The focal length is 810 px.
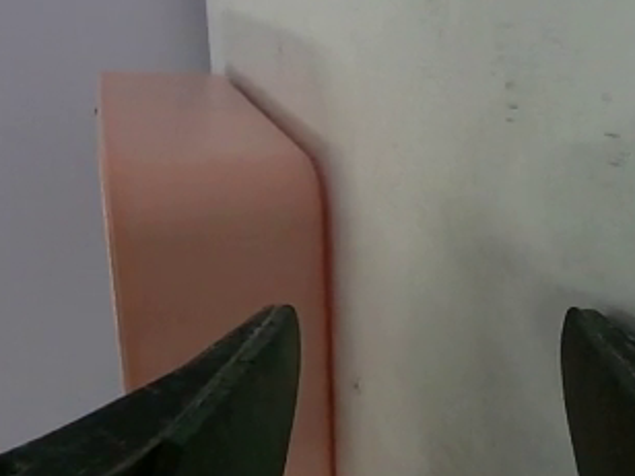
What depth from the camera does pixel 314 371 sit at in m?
0.33

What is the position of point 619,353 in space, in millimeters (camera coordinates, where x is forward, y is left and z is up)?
(108, -42, -16)

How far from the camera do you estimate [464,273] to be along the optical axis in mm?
181

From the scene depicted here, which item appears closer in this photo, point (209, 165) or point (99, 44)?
point (209, 165)

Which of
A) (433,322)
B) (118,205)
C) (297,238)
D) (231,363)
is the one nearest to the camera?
(231,363)

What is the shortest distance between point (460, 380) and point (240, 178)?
13.0cm

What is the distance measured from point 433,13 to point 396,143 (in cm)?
4.4

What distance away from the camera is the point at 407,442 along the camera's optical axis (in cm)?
24.0

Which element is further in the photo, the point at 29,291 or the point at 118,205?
the point at 29,291

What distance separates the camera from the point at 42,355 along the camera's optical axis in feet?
2.24

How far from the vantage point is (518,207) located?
15.1cm

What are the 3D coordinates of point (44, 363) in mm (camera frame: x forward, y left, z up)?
(685, 214, -99)

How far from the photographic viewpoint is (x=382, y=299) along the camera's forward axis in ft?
0.81

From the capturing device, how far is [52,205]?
0.64m

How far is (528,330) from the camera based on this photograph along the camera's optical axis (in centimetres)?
15.2

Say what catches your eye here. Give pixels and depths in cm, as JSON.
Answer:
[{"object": "pink tray", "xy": [213, 250], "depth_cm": 29.7}]

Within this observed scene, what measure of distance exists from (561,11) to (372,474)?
0.20 meters

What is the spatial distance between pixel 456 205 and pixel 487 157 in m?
0.02
